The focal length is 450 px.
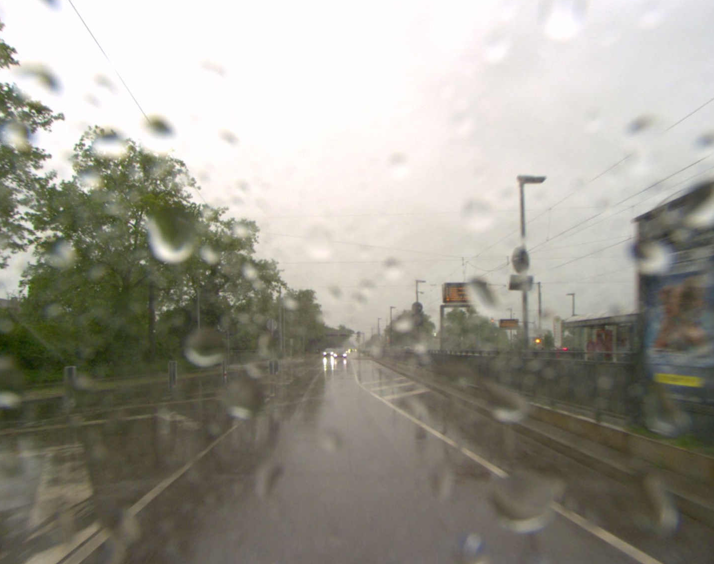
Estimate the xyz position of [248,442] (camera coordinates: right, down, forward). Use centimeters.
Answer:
(-200, 292, 786)

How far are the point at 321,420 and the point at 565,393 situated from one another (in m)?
5.26

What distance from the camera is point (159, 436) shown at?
8599mm

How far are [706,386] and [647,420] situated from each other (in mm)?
981

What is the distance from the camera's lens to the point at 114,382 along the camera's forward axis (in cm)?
2142

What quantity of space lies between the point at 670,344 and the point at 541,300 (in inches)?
2886

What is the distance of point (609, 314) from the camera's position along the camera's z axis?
24809 mm

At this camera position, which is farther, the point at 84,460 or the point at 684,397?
the point at 84,460

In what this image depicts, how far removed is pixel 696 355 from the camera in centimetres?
469

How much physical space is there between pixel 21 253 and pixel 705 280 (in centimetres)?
2166

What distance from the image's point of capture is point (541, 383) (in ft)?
26.9

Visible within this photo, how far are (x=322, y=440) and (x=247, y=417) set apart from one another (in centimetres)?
387

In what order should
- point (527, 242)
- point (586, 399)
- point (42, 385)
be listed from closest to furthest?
point (586, 399) < point (527, 242) < point (42, 385)

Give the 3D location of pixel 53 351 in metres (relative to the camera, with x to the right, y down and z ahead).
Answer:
(-15.85, 3.62, 22.59)

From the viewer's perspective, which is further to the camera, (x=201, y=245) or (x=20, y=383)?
(x=201, y=245)

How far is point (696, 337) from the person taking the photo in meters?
4.75

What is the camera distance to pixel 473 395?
39.5 ft

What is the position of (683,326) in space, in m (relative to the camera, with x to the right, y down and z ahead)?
(3.39, 0.50, 4.91)

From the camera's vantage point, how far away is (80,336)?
24950mm

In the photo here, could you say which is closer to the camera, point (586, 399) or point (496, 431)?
point (586, 399)

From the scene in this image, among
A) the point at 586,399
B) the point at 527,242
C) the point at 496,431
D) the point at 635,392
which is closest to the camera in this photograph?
the point at 635,392

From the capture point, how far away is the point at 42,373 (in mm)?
21650

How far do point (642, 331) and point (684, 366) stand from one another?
669 mm
